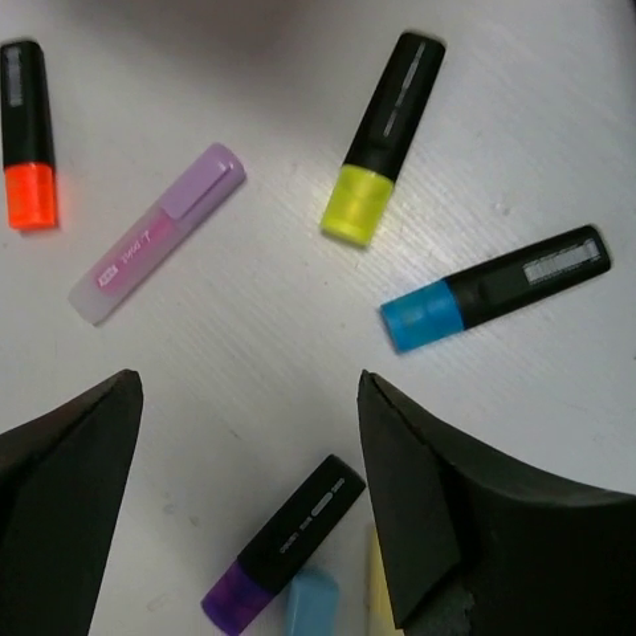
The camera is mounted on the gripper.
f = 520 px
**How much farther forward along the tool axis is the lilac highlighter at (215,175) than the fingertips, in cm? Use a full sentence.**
The remaining forward travel before the fingers are even with the lilac highlighter at (215,175) is 14.4 centimeters.

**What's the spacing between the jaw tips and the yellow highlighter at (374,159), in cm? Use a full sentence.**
The Euclidean distance from the gripper fingertips to the yellow highlighter at (374,159) is 15.0 centimeters.

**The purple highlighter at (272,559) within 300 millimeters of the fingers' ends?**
Yes

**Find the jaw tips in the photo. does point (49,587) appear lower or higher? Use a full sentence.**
In the photo, point (49,587) appears lower than the jaw tips.

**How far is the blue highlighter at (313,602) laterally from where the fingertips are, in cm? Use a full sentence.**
Relative to the jaws, the side-to-side position of the blue highlighter at (313,602) is 2.8 centimeters to the right.

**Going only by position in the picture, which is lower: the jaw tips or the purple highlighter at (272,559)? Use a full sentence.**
In the picture, the purple highlighter at (272,559) appears lower than the jaw tips.

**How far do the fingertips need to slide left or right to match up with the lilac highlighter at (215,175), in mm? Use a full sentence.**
The left/right displacement of the lilac highlighter at (215,175) relative to the tool tip is 23 millimeters to the left.

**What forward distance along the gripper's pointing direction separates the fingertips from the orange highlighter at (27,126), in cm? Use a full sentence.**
Depth-wise, along the approach, the orange highlighter at (27,126) lies in front of the fingers by 18.0 centimeters.

